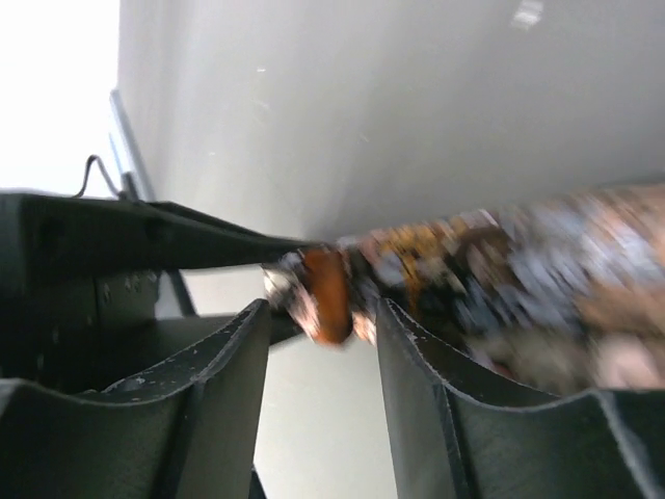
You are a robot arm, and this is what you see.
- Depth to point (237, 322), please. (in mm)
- The estimated depth of point (237, 322) from the camera is 116 millimetres.
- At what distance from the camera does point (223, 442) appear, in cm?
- Point (223, 442) has a depth from the camera of 8.5 centimetres.
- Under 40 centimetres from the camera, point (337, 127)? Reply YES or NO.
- YES
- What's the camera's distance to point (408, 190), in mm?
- The z-distance from the camera to point (408, 190) is 144 millimetres.
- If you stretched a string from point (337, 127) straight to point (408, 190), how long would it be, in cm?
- Point (337, 127) and point (408, 190) are 5.1 centimetres apart.
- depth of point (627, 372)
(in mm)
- Relative to the camera, point (627, 372) sits at a depth of 89 millimetres.
